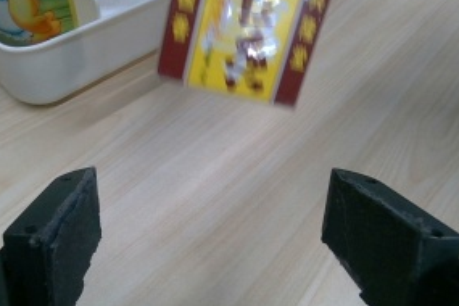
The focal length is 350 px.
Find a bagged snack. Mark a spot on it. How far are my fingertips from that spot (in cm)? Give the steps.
Where the fingertips would meet: pixel (211, 192), depth ≈ 11.4 cm
Bagged snack: pixel (245, 20), depth ≈ 12.9 cm
Forward = object depth - fingertip depth = 12.9 - 11.4 = 1.5 cm
Right of the fingertips ≈ 1.4 cm
Down from the fingertips ≈ -6.3 cm
Distance = √(forward² + right² + down²) = √(1.5² + 1.4² + (-6.3)²) = 6.6 cm
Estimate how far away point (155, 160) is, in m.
0.214
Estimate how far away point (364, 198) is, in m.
0.081
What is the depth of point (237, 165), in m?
0.217
